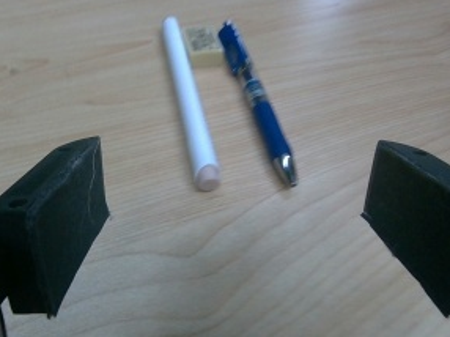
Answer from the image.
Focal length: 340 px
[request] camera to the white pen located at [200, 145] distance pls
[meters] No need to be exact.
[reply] 0.17
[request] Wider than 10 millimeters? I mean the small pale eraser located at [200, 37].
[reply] Yes.
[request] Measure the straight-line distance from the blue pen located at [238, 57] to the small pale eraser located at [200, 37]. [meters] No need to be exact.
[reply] 0.03
